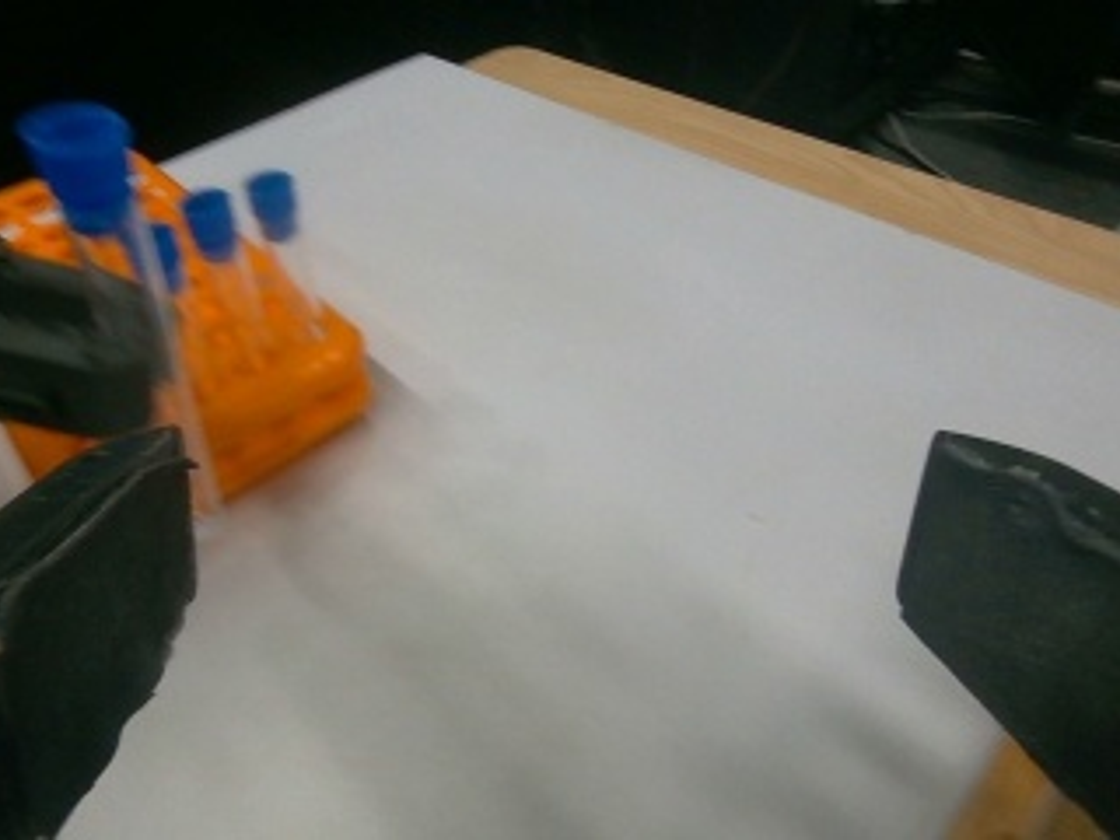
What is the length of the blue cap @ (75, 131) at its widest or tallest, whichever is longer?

approximately 2.2 centimetres

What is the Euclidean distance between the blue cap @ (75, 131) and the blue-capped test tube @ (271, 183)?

approximately 11.8 centimetres

